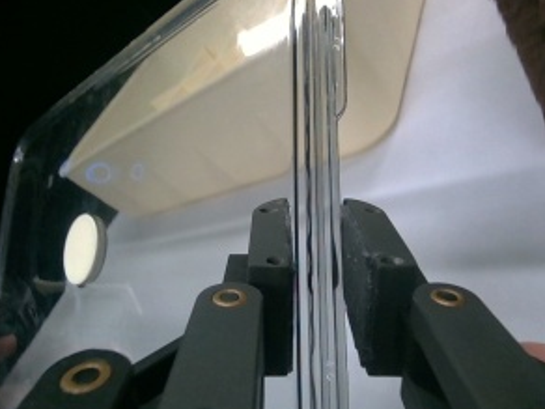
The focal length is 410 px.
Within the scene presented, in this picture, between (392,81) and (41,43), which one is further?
(41,43)

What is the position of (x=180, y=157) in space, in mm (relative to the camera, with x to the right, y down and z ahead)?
(-61, -31, 269)

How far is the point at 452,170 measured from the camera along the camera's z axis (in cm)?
16.9

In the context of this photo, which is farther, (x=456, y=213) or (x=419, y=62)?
(x=419, y=62)

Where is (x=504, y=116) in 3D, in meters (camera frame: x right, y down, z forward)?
(0.098, -0.037, 0.169)

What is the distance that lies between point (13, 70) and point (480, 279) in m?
1.181

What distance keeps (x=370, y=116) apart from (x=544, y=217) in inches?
3.79

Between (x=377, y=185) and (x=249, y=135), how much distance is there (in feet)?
0.259

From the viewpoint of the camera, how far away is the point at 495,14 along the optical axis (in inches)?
8.69

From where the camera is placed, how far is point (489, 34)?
0.695 feet

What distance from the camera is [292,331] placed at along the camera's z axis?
0.260 ft

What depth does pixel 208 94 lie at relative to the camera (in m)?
0.212

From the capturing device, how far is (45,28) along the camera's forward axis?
1070mm

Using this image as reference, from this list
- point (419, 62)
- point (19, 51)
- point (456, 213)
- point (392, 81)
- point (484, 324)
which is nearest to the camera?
point (484, 324)

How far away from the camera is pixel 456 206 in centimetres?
15.6

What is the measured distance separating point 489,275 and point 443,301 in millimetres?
75

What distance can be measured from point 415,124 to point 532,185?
0.248 ft

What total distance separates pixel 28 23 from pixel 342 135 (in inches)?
44.88

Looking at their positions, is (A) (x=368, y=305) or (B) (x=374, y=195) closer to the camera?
(A) (x=368, y=305)

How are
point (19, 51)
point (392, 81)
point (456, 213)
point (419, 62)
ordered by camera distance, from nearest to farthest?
point (456, 213) < point (392, 81) < point (419, 62) < point (19, 51)

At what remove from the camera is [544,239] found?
126 mm

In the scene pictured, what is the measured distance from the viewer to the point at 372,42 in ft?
0.650

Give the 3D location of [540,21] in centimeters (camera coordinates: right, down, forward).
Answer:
(7.0, -4.8, 10.5)
